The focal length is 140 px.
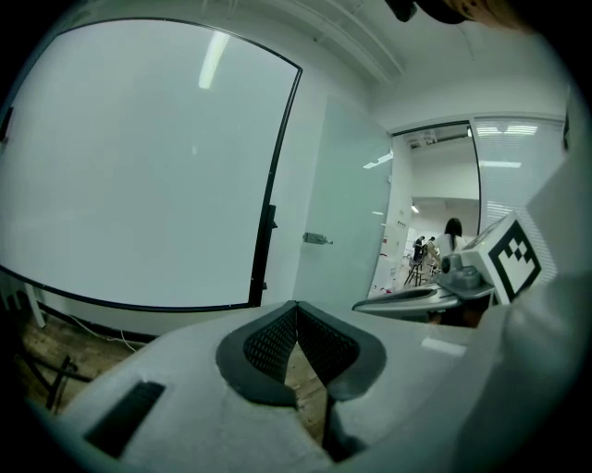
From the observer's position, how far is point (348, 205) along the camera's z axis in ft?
3.524

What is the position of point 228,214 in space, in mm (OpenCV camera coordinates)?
(-174, -51, 328)

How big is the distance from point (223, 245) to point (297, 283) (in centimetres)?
78.8

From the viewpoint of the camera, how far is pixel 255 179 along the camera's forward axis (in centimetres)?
35.3

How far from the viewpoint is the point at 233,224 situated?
13.44 inches

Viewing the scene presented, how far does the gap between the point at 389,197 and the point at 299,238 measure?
108.0 centimetres

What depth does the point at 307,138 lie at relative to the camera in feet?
2.930

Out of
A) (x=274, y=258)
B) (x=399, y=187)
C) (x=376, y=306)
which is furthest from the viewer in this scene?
(x=399, y=187)

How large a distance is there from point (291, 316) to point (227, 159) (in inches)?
14.37

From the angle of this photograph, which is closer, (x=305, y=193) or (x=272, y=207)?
(x=272, y=207)

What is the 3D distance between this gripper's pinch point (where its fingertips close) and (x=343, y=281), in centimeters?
118.6

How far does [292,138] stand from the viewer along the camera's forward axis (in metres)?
0.845

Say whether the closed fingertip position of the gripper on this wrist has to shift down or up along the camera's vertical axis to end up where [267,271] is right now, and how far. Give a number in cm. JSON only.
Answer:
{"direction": "down", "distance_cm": 19.0}

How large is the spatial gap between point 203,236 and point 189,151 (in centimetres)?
20.3

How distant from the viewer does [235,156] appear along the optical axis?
1.017ft

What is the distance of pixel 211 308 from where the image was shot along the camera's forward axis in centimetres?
33.2

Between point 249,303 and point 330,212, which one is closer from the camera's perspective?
point 249,303

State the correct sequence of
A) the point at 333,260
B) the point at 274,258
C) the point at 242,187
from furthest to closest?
the point at 333,260 > the point at 274,258 > the point at 242,187

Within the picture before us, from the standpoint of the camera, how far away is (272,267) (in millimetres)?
921

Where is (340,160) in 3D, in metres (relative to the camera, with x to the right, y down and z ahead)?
(0.347, -0.597, 1.005)

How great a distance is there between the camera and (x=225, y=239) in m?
0.335

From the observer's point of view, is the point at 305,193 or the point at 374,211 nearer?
the point at 305,193

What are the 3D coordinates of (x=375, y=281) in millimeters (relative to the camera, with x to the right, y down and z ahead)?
(890, 529, 1431)

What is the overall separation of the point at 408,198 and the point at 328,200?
7.767ft

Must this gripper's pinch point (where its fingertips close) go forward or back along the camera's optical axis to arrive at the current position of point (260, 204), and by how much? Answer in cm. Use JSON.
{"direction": "forward", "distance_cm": 26.3}

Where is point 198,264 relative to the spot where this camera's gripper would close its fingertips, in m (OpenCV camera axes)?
(-0.254, 0.021, 0.193)

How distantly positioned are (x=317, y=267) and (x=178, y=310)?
0.915m
